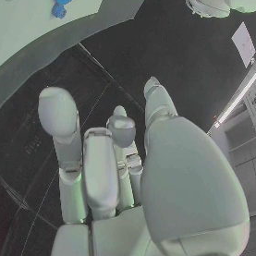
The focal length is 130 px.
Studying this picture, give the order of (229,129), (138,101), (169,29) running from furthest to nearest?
(229,129)
(138,101)
(169,29)

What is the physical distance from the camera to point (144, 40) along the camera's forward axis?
0.830 meters

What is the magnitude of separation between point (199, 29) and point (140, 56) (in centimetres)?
49.5

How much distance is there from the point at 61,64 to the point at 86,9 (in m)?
0.593

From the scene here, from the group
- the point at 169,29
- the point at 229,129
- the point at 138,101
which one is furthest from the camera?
the point at 229,129

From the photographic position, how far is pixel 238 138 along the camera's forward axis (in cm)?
206.8

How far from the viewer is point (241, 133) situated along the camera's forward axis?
2021mm

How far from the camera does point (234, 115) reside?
228.1cm

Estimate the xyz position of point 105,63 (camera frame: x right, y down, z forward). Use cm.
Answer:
(-18.1, -39.2, 91.4)

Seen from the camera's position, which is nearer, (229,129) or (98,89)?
(98,89)

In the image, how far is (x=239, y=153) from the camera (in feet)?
6.543

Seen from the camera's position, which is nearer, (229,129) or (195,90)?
(195,90)

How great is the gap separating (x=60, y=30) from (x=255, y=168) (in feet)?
10.464

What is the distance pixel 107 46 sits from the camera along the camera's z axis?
2.842 ft

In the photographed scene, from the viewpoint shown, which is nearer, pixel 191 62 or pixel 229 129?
pixel 191 62

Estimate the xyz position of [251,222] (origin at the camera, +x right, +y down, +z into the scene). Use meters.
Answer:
(1.579, 1.044, 0.908)

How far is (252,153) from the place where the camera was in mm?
1716

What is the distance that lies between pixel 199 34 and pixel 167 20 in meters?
0.268

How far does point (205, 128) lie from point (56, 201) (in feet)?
4.257

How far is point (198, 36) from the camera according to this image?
76.7 centimetres

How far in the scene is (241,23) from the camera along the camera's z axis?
63.6cm

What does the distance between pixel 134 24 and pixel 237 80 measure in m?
1.031

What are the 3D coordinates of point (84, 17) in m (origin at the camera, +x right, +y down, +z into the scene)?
(-0.123, -0.224, 0.271)
